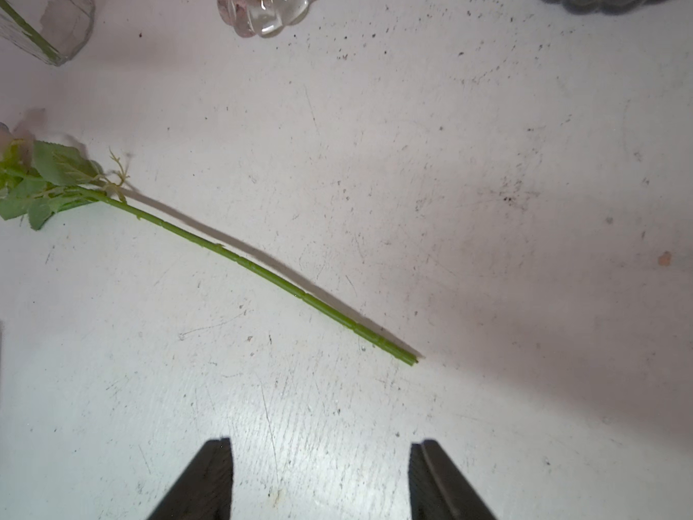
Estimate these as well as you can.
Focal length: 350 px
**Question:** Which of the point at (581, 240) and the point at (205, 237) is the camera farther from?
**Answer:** The point at (205, 237)

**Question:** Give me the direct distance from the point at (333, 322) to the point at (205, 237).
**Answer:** 4.4 inches

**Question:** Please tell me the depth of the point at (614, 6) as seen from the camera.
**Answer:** 7.2 inches

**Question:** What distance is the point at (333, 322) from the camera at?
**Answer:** 8.1 inches

